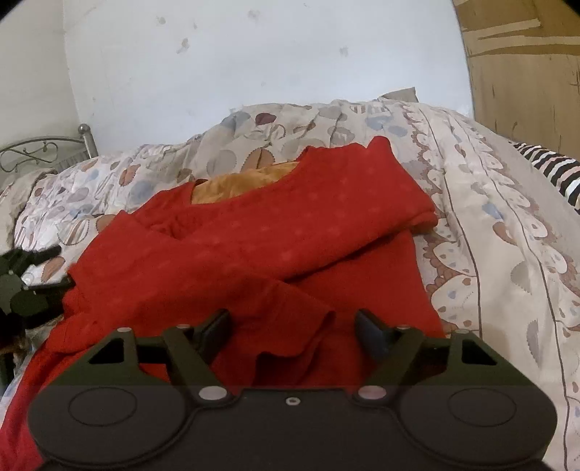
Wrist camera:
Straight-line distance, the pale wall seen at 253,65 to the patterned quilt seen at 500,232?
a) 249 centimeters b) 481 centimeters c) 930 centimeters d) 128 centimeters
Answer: d
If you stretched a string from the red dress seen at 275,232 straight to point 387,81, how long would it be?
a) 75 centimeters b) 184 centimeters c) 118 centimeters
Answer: c
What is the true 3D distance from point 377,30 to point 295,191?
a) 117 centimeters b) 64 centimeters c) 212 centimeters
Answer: a
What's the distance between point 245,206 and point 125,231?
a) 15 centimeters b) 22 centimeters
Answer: a
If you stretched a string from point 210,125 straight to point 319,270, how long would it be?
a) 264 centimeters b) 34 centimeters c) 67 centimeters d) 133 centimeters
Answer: d
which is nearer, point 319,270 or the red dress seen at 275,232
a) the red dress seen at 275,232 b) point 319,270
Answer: b
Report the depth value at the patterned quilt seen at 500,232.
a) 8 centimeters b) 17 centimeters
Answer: b
